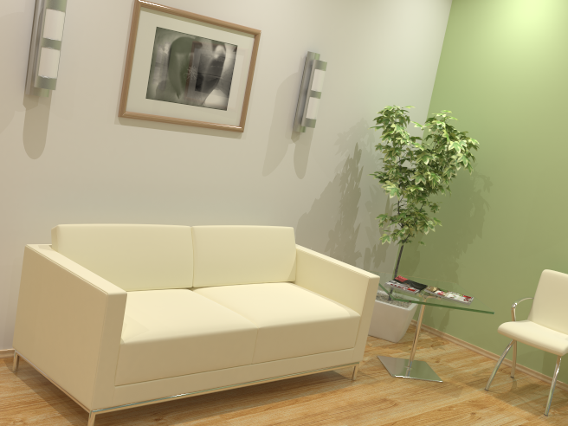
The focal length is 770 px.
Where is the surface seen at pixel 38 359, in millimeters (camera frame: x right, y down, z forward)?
(-1310, 783, 4087)

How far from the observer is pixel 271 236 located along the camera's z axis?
5298mm

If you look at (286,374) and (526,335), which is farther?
(526,335)

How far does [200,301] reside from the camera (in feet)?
14.9

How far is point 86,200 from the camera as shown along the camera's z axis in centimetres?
463

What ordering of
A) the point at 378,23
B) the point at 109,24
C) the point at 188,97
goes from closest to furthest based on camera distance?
the point at 109,24
the point at 188,97
the point at 378,23

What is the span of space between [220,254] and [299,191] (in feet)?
3.78

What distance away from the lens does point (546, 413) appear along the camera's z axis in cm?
519

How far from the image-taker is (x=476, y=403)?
5186mm

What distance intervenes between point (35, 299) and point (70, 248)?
33cm

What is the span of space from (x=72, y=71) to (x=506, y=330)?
11.0 ft

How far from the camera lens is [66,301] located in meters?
3.89

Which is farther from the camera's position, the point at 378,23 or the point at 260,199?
the point at 378,23

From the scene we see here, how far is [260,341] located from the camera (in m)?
4.42

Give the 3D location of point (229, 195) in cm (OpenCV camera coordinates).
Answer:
(-38, -12, 541)

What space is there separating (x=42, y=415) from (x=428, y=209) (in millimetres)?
3935

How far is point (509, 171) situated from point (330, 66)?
5.60 feet

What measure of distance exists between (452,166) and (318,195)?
1081 mm

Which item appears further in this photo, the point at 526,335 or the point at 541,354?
the point at 541,354

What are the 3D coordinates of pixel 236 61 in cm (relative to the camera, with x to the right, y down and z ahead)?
(-32, -101, 516)

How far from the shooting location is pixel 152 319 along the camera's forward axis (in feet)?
13.3

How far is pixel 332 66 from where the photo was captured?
5799 millimetres

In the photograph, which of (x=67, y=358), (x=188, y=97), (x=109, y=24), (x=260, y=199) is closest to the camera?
(x=67, y=358)
